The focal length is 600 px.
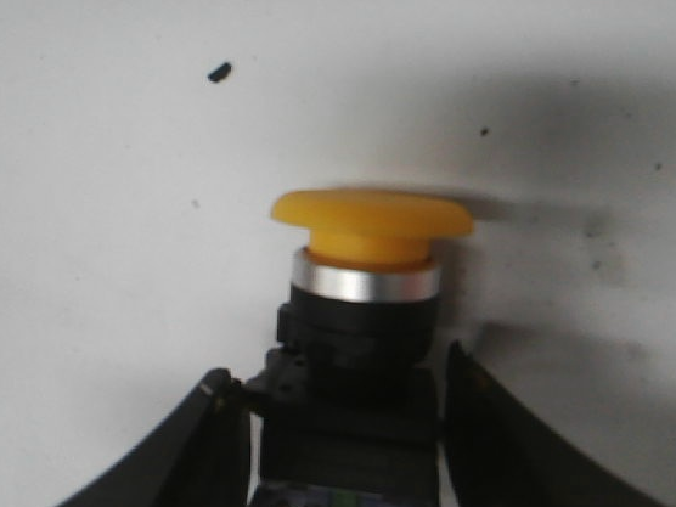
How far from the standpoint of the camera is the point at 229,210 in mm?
141

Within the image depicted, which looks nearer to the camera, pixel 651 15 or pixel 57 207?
pixel 651 15

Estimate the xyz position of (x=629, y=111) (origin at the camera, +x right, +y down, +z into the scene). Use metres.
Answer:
(0.057, -0.028, 0.118)

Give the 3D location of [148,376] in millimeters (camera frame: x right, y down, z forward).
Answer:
(-48, 31, 154)

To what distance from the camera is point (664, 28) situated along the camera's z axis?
0.114 meters

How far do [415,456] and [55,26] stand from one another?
125 mm

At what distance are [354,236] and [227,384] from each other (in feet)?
0.109

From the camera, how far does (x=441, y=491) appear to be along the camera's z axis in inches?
3.56

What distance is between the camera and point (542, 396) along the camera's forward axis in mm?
132

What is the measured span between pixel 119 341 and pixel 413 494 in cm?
9.1

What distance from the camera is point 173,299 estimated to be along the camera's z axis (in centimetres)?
14.8

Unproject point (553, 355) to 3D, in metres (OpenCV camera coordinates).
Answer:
(0.046, 0.022, 0.130)

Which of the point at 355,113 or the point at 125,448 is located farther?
the point at 125,448

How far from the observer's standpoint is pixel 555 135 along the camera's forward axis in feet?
0.399

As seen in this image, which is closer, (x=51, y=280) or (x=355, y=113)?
(x=355, y=113)

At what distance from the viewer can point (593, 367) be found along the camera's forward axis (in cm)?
12.9

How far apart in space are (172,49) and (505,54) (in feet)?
0.241

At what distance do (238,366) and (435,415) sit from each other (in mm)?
69

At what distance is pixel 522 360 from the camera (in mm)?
132

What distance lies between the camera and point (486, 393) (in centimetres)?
9.6
